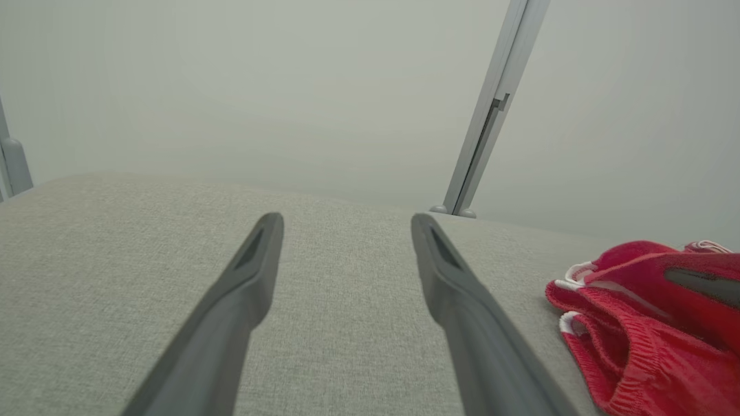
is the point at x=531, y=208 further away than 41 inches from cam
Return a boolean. False
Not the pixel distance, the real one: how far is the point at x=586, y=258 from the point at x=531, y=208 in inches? 15.8
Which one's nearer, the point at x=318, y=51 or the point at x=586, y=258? point at x=586, y=258
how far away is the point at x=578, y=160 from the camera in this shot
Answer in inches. 29.4
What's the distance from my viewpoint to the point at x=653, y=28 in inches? 24.4
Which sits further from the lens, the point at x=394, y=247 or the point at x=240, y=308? point at x=394, y=247
